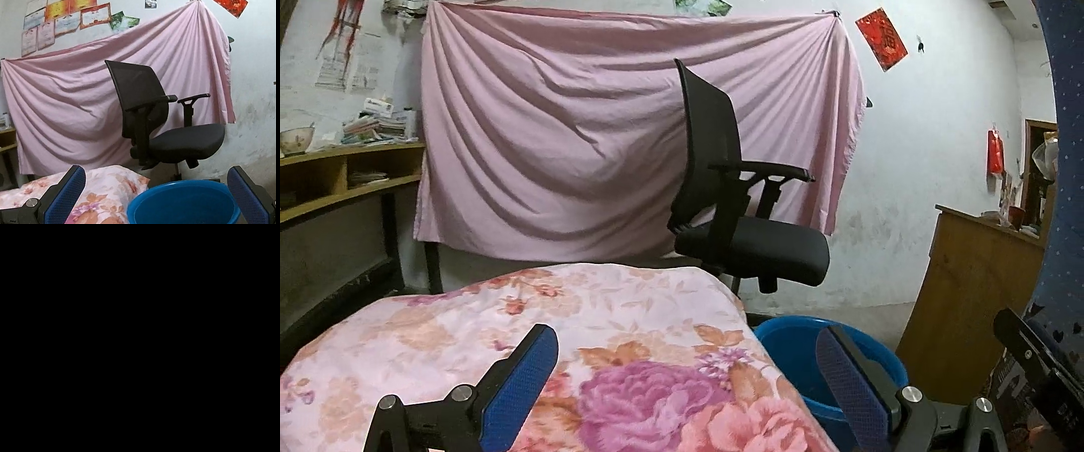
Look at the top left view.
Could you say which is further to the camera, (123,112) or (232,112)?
(232,112)

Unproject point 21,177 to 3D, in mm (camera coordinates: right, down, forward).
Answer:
(-1178, 626, 1315)

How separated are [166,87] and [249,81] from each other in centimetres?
76.1

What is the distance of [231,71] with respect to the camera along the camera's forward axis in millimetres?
1241

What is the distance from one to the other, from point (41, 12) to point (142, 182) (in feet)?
5.743

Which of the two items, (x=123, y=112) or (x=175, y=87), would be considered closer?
(x=123, y=112)

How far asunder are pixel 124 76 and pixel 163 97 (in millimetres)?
395

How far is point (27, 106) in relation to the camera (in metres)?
1.205

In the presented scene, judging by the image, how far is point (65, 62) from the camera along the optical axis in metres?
1.215

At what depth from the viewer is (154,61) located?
1232 mm

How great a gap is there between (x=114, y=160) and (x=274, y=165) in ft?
4.499

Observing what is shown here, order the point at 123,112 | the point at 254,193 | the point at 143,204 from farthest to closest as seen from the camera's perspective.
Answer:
1. the point at 123,112
2. the point at 143,204
3. the point at 254,193

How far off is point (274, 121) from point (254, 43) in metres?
0.771

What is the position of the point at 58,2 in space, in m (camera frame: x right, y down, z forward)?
(-0.807, -1.066, 1.275)

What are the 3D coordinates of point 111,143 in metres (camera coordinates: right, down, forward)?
(-0.193, 0.231, 1.221)

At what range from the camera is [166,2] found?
1.245 meters

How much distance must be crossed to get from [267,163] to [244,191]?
160.1 cm

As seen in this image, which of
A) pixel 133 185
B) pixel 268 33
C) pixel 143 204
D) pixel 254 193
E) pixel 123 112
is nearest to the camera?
pixel 254 193

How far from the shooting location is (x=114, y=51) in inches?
48.21

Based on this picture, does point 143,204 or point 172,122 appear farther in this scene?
point 172,122

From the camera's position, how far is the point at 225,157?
1263 millimetres

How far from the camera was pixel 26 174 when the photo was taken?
4.286 feet

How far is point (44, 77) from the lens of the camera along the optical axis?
122.1 cm
